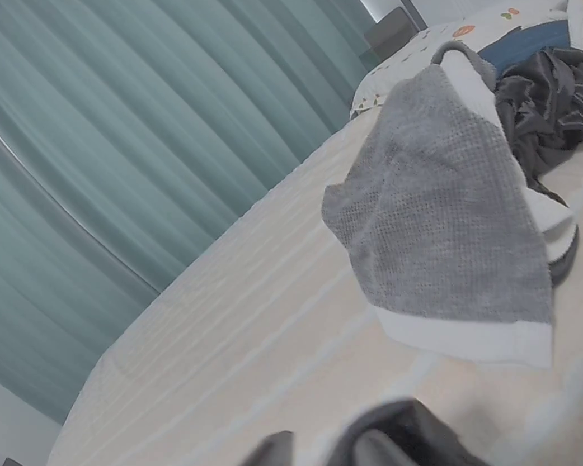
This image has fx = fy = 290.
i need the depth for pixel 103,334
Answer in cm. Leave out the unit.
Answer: 151
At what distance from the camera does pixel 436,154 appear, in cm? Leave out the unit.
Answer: 15
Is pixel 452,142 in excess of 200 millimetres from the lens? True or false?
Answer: false
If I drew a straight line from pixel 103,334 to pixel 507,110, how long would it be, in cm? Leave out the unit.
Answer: 198
